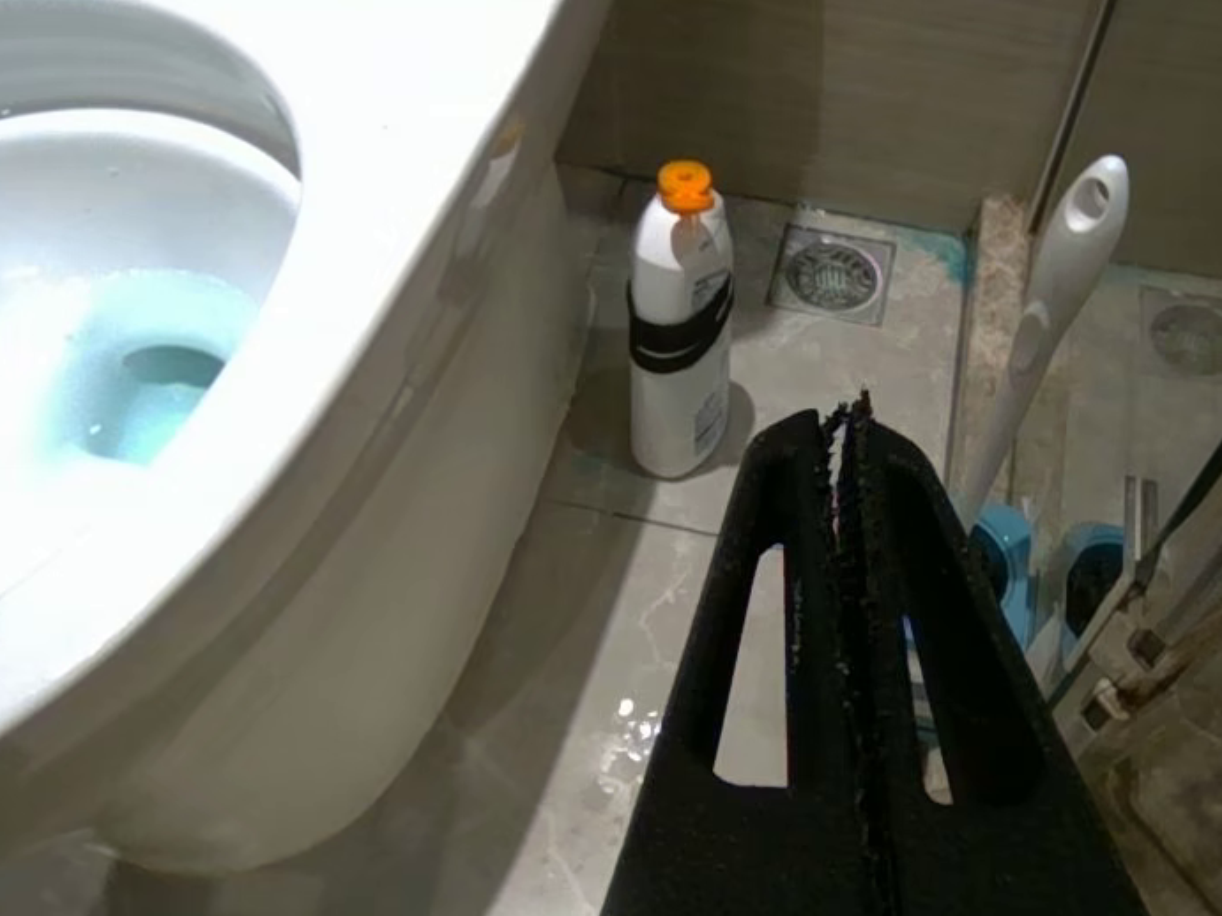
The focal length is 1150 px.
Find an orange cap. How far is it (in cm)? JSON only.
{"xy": [685, 181], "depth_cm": 66.3}
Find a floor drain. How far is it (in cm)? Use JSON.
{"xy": [1196, 335], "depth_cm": 95.6}
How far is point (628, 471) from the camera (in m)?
0.879
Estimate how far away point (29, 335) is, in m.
0.603
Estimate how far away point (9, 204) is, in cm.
58.1
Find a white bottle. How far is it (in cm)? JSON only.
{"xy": [685, 251], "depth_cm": 68.2}
